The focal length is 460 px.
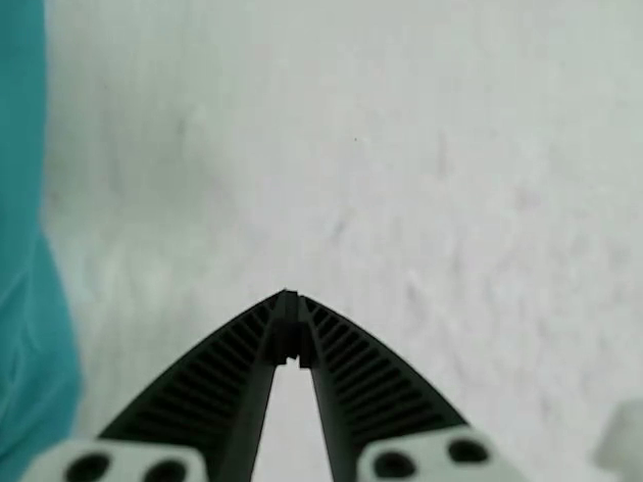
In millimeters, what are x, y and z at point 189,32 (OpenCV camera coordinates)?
(-46, -73, 162)

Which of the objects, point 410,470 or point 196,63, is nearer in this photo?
point 410,470

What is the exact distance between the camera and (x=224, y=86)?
0.541 feet

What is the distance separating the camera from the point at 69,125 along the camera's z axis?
0.544 ft

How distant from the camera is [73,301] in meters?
0.175

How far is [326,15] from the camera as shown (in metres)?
0.162

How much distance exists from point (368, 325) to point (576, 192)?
3.62 inches

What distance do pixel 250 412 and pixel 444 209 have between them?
11.0cm

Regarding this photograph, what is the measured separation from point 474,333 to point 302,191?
0.086 meters

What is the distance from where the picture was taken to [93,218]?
0.171 m

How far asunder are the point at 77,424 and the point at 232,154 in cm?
12.2

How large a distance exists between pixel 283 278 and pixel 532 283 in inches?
3.76

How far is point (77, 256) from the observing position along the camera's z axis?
173mm

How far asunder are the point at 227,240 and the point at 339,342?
80 millimetres

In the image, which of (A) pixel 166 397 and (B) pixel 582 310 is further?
(B) pixel 582 310

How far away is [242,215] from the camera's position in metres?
0.172

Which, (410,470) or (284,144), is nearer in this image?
(410,470)

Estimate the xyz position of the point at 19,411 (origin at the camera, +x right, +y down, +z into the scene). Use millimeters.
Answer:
(-101, 57, 154)

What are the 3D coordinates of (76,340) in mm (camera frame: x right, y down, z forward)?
(-94, 38, 177)

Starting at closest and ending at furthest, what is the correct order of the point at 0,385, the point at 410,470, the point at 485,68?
the point at 410,470 → the point at 0,385 → the point at 485,68

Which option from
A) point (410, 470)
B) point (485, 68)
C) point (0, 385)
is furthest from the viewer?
point (485, 68)

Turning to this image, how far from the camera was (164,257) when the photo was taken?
173 millimetres

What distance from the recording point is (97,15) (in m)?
0.161
